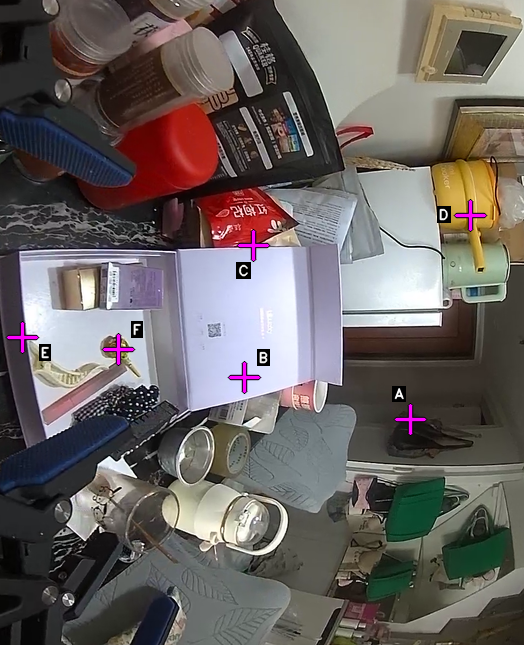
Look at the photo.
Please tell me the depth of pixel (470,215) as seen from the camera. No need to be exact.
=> About 81 cm
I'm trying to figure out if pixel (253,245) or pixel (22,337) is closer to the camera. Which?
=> Pixel (22,337)
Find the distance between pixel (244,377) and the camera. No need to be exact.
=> About 48 cm
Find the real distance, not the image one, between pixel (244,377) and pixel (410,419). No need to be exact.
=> About 211 cm
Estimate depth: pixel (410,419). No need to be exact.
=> About 216 cm
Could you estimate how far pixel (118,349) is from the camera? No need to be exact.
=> About 37 cm
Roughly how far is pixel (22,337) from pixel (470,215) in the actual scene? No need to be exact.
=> About 107 cm
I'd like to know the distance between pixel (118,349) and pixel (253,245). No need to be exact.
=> About 24 cm
